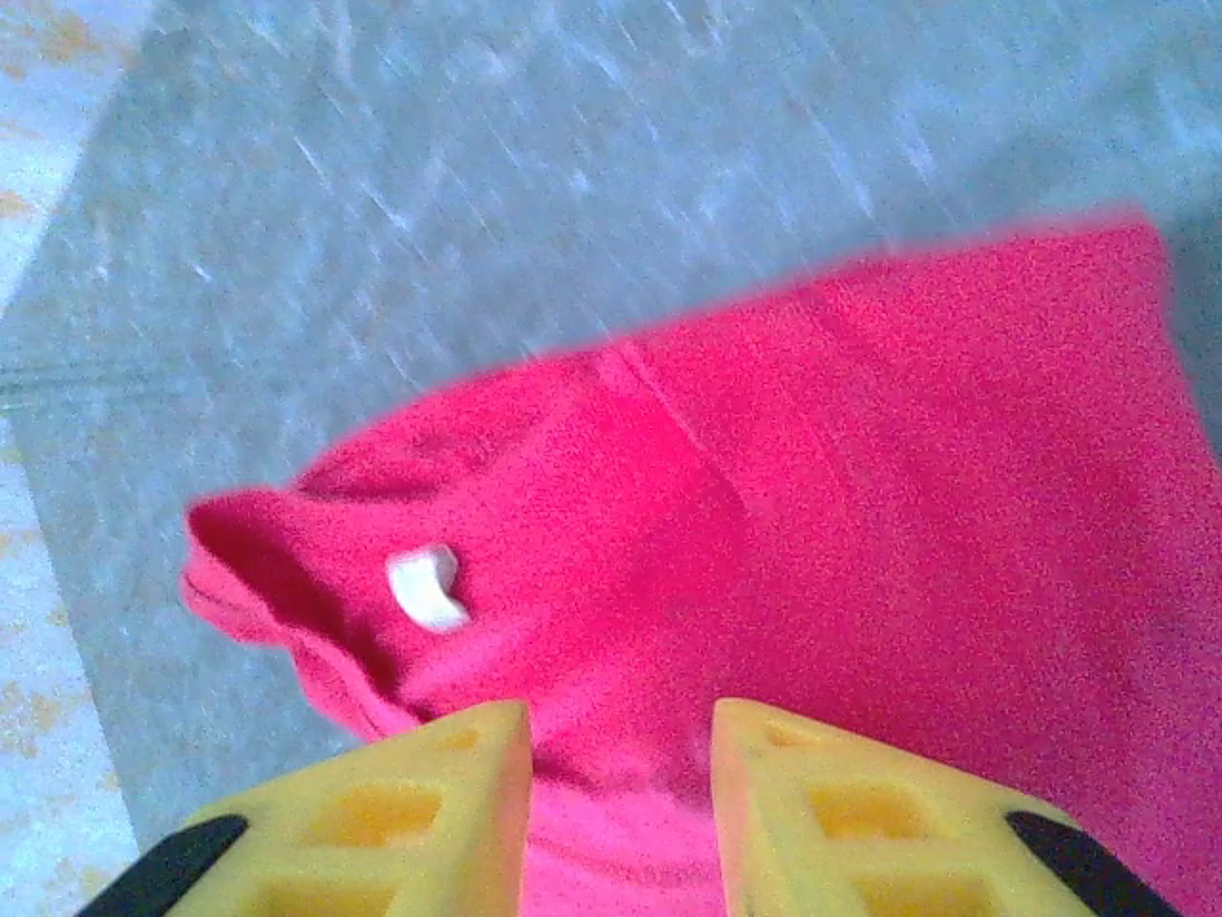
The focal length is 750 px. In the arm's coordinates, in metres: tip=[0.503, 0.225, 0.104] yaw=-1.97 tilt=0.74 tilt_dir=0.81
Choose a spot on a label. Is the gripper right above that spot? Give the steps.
Label: at (426, 585)
Going straight down, the gripper lands at: (804, 608)
Offset right in the image ≈ -0.083 m
Offset up in the image ≈ -0.011 m (measured in the arm's xy plane; from this camera angle, the point appears above the landing spot)
Image right, in the arm's axes = (cos(yaw), sin(yaw)) = (cos(-1.97), sin(-1.97)) = (-0.389, -0.921)
Image up, in the arm's axes = (-sin(yaw), cos(yaw)) = (0.921, -0.389)
Move = offset right × image right + offset up × image up = -0.083 × (-0.389, -0.921) + (-0.011) × (0.921, -0.389) = (0.022, 0.081) m
Goal = tip + move = (0.503, 0.225) + (0.022, 0.081) = (0.525, 0.306) m
Distance to move = √(0.022² + 0.081²) = 0.084 m
Lined up (within 0.02 m)? 0.084 ≥ 0.02, so no
